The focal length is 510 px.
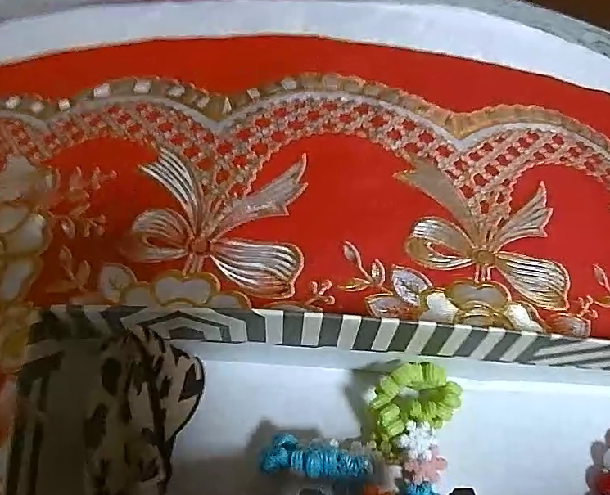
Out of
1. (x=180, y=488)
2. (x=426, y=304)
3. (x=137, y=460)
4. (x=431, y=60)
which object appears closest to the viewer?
(x=137, y=460)

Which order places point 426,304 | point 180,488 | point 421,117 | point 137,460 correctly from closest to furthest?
point 137,460 < point 180,488 < point 426,304 < point 421,117

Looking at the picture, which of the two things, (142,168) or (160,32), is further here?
(160,32)

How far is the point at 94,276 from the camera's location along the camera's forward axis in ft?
0.58

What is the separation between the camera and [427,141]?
22.2 cm

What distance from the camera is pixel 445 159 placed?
217mm

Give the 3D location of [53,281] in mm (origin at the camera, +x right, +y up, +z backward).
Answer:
(-96, -7, -176)

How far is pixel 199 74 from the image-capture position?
239 millimetres

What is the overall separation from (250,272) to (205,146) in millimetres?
67

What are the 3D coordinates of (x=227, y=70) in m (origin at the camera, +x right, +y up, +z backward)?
(-0.041, 0.090, -0.241)

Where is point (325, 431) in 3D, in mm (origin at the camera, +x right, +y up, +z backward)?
(6, -56, -147)

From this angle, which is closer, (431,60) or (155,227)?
(155,227)

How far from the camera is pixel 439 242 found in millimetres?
192

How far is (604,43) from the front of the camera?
1.007 ft

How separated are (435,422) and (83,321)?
0.11 m

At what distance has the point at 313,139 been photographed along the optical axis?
0.712 ft

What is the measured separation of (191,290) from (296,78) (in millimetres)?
121

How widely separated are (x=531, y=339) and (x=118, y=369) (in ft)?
0.36

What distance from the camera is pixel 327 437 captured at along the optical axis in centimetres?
14.6

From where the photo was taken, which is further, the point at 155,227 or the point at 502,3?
the point at 502,3

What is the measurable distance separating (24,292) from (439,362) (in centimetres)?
15.4

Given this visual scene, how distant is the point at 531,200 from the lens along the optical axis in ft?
0.69

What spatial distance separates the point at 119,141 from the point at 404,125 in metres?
0.13
